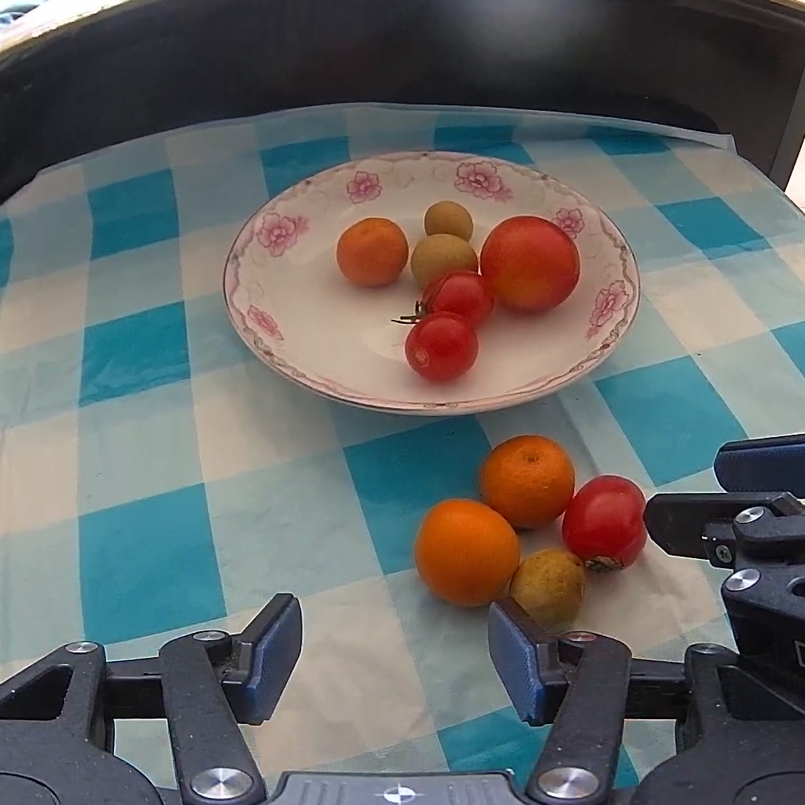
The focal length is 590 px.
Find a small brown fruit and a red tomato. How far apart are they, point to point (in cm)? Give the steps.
Small brown fruit: pixel (549, 586), depth: about 17.9 cm
Red tomato: pixel (604, 520), depth: about 18.7 cm
Offset across the image: about 2.9 cm
Depth offset = 18.7 - 17.9 = 0.8 cm
Straight-line distance = sqrt(offset across the image^2 + depth offset^2) = sqrt(2.9^2 + 0.8^2) = 3.0 cm
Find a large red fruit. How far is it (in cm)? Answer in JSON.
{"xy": [530, 262], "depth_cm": 23.4}
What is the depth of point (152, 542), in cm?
21.1
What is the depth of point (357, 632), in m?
0.194
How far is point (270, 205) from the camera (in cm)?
27.0
